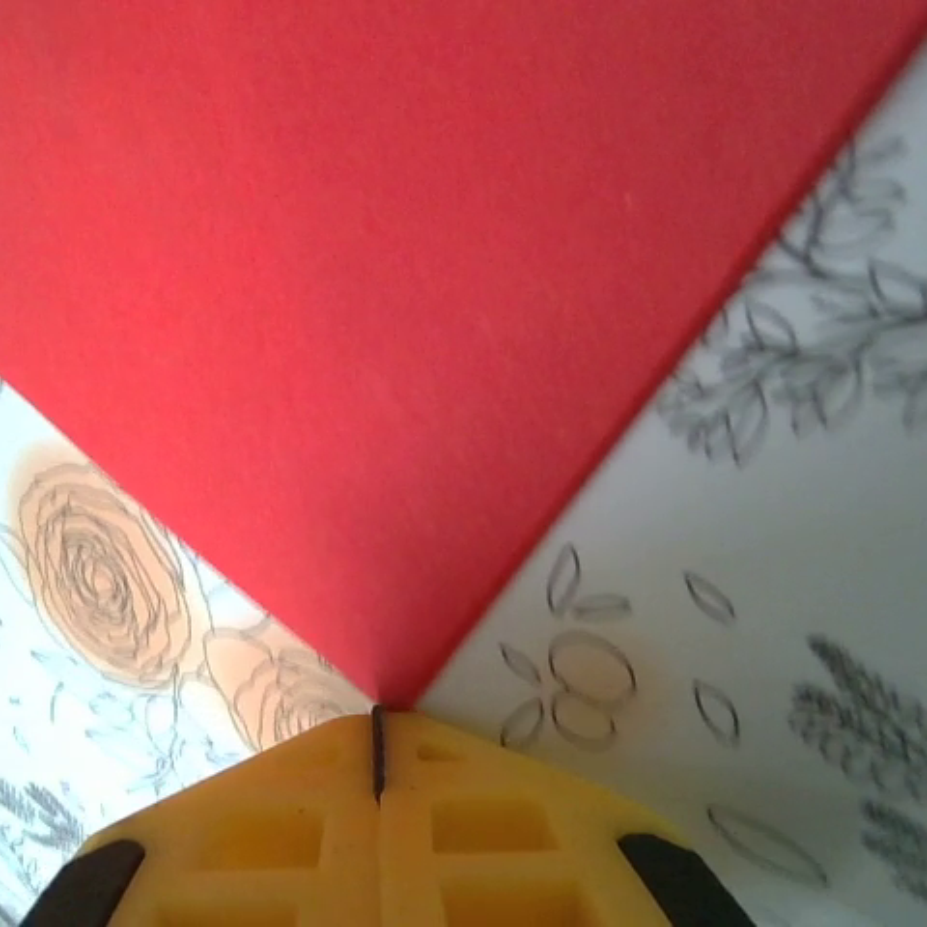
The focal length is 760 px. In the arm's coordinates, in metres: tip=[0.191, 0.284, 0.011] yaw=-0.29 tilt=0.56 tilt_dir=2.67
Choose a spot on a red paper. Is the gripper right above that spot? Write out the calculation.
Red paper: at (348, 271)
Where the gripper would land: (387, 739)
Offset right in the image ≈ -0.003 m
Offset up in the image ≈ 0.058 m
Image right, in the arm's axes = (cos(yaw), sin(yaw)) = (cos(-0.29), sin(-0.29)) = (0.958, -0.286)
Image up, in the arm's axes = (-sin(yaw), cos(yaw)) = (0.286, 0.958)
Move = offset right * image right + offset up * image up = -0.003 * (0.958, -0.286) + 0.058 * (0.286, 0.958) = (0.014, 0.056) m
Goal = tip + move = (0.191, 0.284) + (0.014, 0.056) = (0.205, 0.340) m
Length of the move = sqrt(0.014^2 + 0.056^2) = 0.058 m
Lined up (within 0.02 m)? 0.058 >= 0.02, so no
